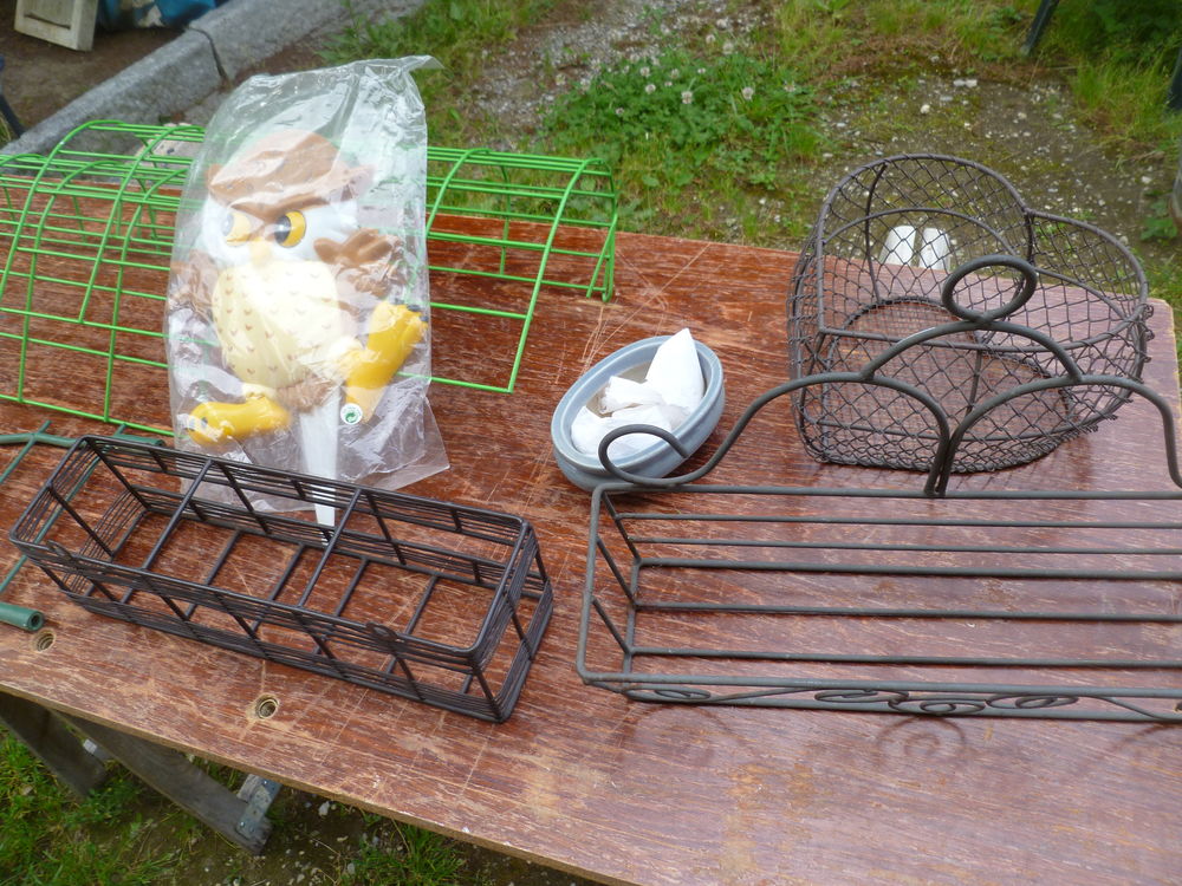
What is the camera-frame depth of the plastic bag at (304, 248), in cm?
77.8
